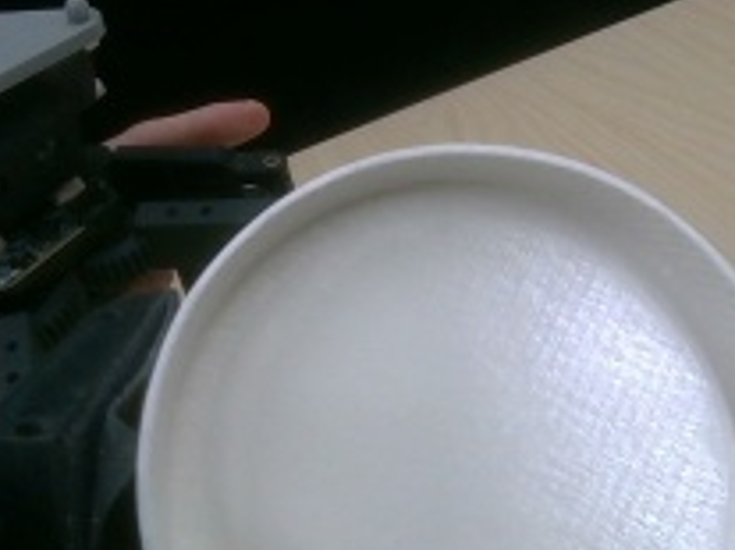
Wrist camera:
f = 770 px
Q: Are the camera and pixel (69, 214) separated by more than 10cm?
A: Yes
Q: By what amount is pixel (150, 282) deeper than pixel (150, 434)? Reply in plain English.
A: The gap is 16.1cm.
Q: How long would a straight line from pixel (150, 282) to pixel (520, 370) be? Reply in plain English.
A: approx 17.0cm
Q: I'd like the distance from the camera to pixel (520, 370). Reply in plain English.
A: I'd say 8.0cm.
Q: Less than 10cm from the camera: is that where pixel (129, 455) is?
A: Yes
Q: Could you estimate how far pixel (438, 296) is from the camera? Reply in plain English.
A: Roughly 8.1cm.
